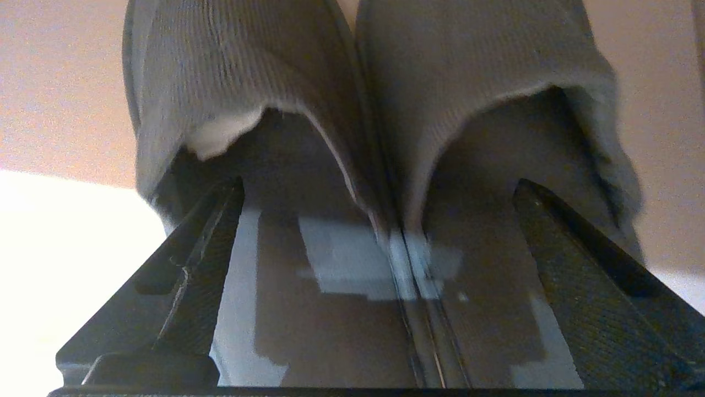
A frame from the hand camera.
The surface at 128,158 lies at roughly 15.3 cm from the camera.
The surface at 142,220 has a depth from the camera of 14.7 cm.
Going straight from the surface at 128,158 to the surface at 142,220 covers 2.9 cm.
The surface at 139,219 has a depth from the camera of 14.7 cm.
